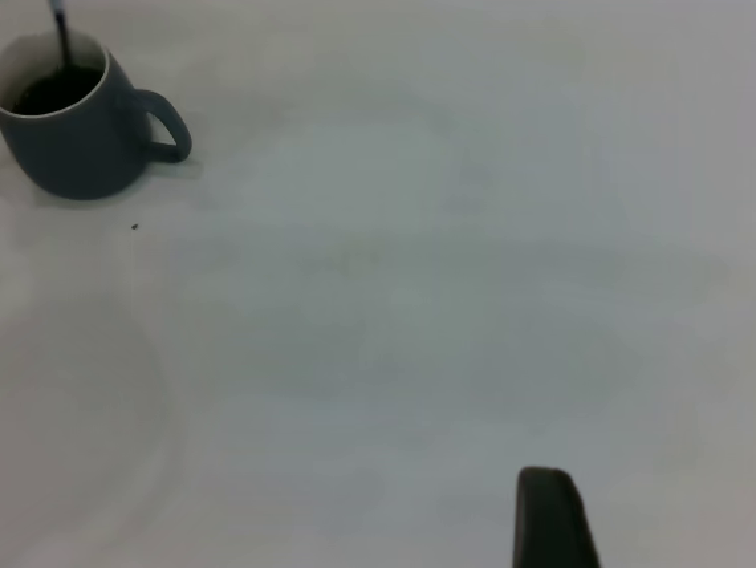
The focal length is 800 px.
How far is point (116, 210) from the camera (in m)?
0.57
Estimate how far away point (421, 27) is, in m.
0.67
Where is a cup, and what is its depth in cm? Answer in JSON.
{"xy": [73, 142], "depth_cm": 53.5}
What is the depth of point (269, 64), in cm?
64.4
